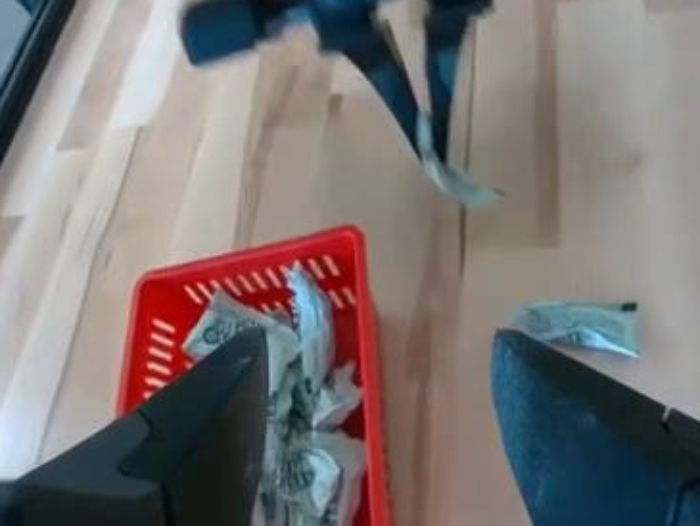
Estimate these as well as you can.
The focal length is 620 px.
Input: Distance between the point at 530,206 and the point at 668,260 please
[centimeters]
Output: 6.4 centimeters.
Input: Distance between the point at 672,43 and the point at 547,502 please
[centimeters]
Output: 29.7 centimeters.
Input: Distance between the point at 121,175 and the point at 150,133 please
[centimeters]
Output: 3.6 centimeters.
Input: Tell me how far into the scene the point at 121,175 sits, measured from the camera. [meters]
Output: 0.410 meters.
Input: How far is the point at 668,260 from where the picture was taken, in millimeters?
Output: 265 millimeters.
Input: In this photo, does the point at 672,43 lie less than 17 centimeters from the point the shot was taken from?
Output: No.
